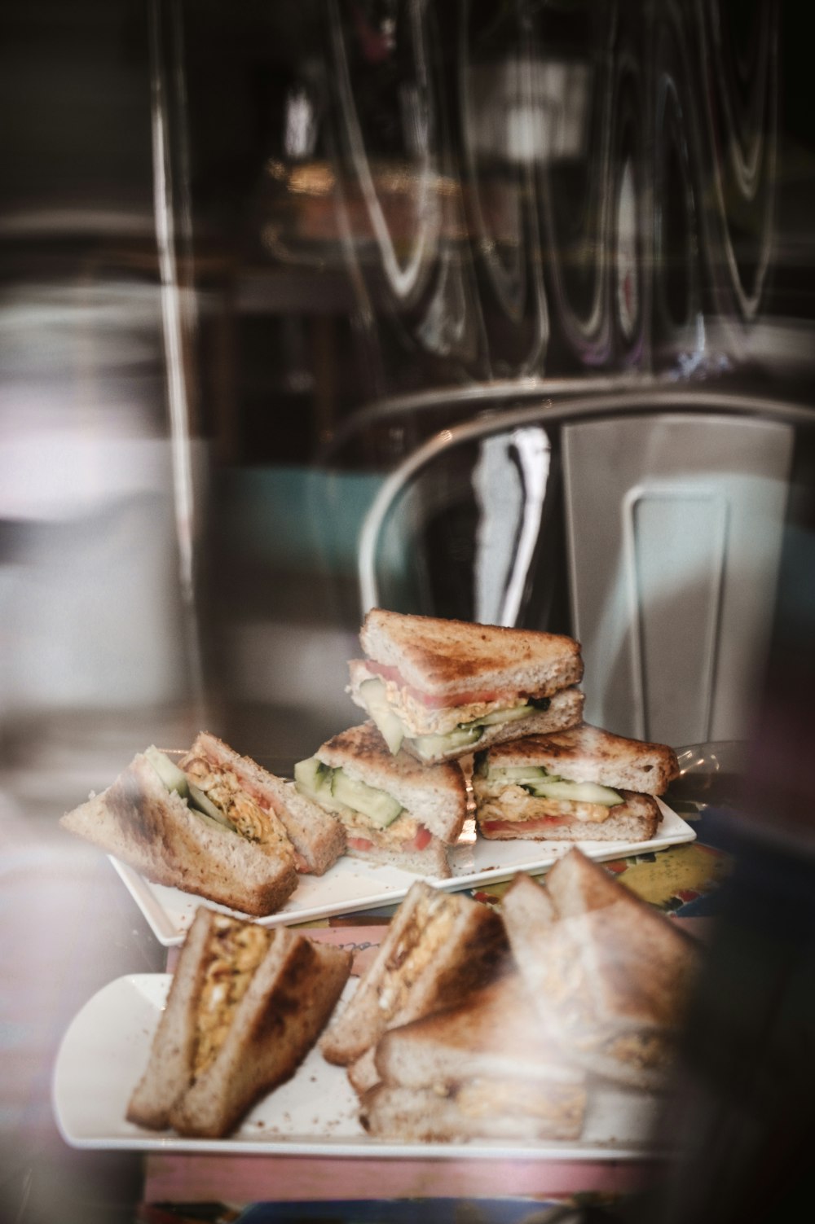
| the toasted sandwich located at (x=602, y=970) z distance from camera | 63.0 cm. |
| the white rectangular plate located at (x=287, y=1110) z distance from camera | 74.0 cm. |
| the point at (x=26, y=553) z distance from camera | 93.8 cm. |
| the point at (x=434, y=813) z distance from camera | 109.3 cm. |
